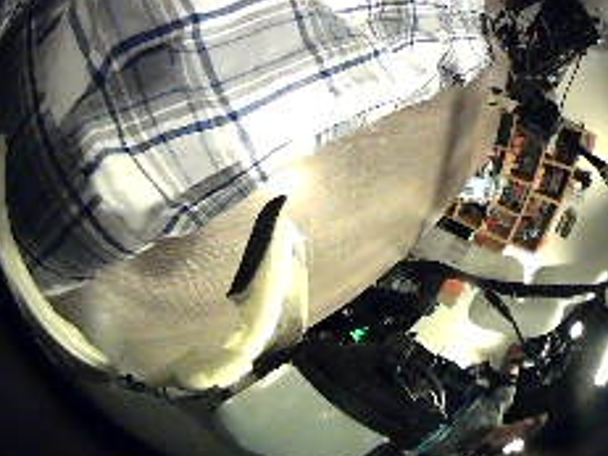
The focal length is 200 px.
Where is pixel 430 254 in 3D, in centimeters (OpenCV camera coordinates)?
(28.6, 8.4, 43.5)

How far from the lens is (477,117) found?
0.867ft

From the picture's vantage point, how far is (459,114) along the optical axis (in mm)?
204

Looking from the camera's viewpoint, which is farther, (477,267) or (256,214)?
(477,267)

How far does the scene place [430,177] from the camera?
0.768ft

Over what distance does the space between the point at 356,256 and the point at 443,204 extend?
0.809ft

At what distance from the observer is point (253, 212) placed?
117 millimetres

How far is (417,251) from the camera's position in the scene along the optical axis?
1.524 feet

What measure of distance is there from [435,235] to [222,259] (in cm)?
47.1

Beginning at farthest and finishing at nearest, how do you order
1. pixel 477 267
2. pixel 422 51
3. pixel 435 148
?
1. pixel 477 267
2. pixel 435 148
3. pixel 422 51

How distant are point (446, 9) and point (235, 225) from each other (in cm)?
22.9

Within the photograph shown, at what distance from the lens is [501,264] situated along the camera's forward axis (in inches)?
12.65

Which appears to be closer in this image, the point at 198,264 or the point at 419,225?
the point at 198,264

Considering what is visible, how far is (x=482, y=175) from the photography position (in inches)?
47.67

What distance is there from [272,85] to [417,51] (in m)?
0.108

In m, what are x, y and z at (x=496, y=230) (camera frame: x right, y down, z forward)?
(2.294, 0.305, 1.879)

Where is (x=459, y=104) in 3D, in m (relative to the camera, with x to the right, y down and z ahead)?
(0.223, -0.155, 0.190)

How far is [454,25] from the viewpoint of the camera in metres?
0.075

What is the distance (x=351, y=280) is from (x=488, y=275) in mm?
343

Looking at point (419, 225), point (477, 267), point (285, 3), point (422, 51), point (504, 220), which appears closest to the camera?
point (285, 3)

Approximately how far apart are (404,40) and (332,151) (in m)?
0.086

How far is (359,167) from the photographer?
5.61 inches

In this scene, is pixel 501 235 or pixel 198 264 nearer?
pixel 198 264
